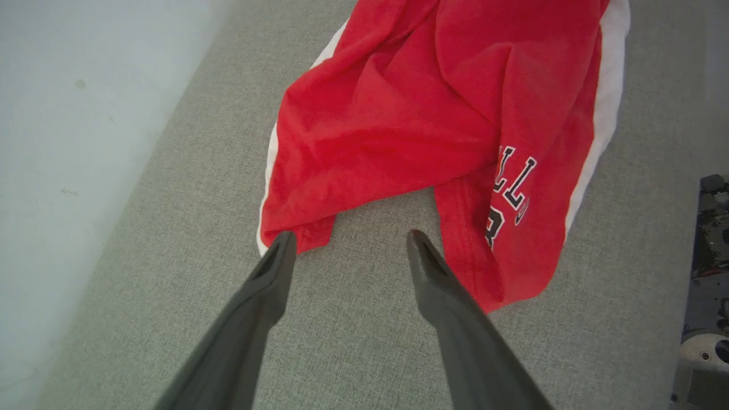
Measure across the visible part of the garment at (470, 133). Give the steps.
Real size ≈ 21.3 cm
Endpoints: (291, 85), (594, 166)
Apparent size = √((594 − 291)² + (166 − 85)²) = 314 px
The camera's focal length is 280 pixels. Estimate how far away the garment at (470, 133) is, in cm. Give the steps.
Depth = focal length × real size ÷ apparent size = 280 × 21.3 ÷ 314 = 19.0 cm
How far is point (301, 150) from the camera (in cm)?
20.1
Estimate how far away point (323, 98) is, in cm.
21.5
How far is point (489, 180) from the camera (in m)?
0.18
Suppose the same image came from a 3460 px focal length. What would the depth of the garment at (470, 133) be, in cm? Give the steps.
Depth = focal length × real size ÷ apparent size = 3460 × 21.3 ÷ 314 = 234.7 cm
